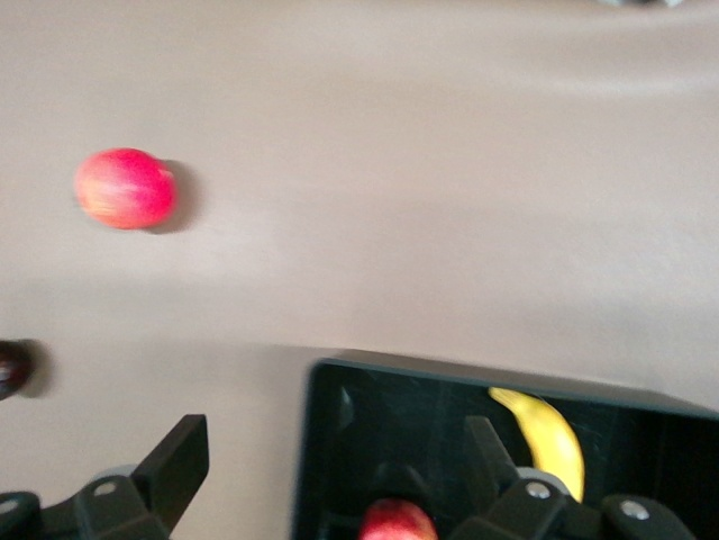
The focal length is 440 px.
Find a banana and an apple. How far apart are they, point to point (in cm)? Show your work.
Banana: pixel (555, 449), depth ≈ 36.2 cm
Apple: pixel (390, 518), depth ≈ 36.4 cm
Offset in the image plane ≈ 15.0 cm
Depth offset = 36.4 - 36.2 = 0.2 cm
Distance = √(offset in the image plane² + depth offset²) = √(15.0² + 0.2²) = 15.0 cm
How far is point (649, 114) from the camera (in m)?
0.392
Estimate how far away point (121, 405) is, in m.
0.445
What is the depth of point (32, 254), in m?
0.457
